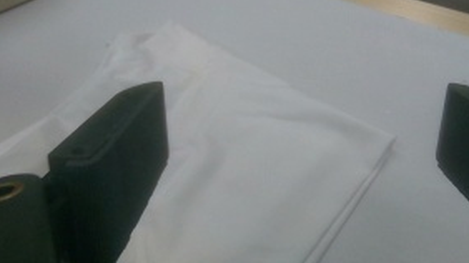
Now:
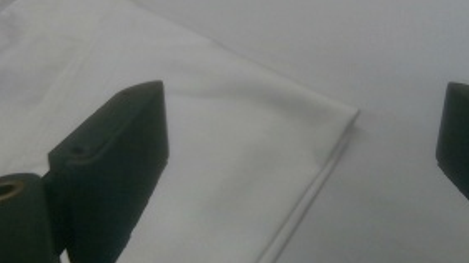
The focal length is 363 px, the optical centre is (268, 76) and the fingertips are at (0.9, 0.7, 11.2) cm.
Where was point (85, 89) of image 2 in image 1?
[203, 105]
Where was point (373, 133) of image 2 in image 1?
[404, 156]
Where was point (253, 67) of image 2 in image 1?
[318, 104]
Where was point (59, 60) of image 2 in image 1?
[182, 84]
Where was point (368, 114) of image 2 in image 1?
[401, 141]
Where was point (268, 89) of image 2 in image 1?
[330, 118]
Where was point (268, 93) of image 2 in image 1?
[330, 120]
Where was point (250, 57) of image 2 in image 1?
[315, 97]
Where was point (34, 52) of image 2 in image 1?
[165, 76]
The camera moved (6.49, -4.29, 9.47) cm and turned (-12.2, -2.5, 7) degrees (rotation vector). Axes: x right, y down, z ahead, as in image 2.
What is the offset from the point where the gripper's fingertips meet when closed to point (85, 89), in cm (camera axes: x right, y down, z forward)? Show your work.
In image 1: (203, 105)
Lens distortion: small
Without the rotation = (203, 105) rotated by (12.2, 2.5, -7) degrees = (218, 34)
Shift in x = 218 - 85 = 133 px
Pixels from centre = 218 - 268 = -50 px
Depth = (focal length * move right - pixels from centre * move ahead) / shift = (363 * 6.49 - (-50) * 9.47) / 133 = (2355.87 - (-473.5)) / 133 = 2829.37 / 133 = 21.3 cm
Right of the camera = (x - centre x) * depth / focal length = (85 - 268) * 21.3 / 363 = -10.7 cm
Down from the camera = (y - centre y) * depth / focal length = (89 - 76) * 21.3 / 363 = 0.8 cm
Offset = (right, down, depth) - fingertips = (-10.7, 0.8, 21.3) - (0.9, 0.7, 11.2) = (-11.6, 0.1, 10.1) cm
Between the fingers? no
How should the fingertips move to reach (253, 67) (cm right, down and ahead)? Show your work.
In image 1: (318, 104)
Lens distortion: small
Without the rotation = (318, 104) rotated by (12.2, 2.5, -7) degrees = (333, 19)
Shift in x = 333 - 253 = 80 px
Pixels from centre = 333 - 268 = 65 px
Depth = (focal length * move right - pixels from centre * move ahead) / shift = (363 * 6.49 - 65 * 9.47) / 80 = (2355.87 - 615.55) / 80 = 1740.32 / 80 = 21.8 cm
Right of the camera = (x - centre x) * depth / focal length = (253 - 268) * 21.8 / 363 = -0.9 cm
Down from the camera = (y - centre y) * depth / focal length = (67 - 76) * 21.8 / 363 = -0.5 cm
Offset = (right, down, depth) - fingertips = (-0.9, -0.5, 21.8) - (0.9, 0.7, 11.2) = (-1.8, -1.2, 10.6) cm
Between the fingers? no
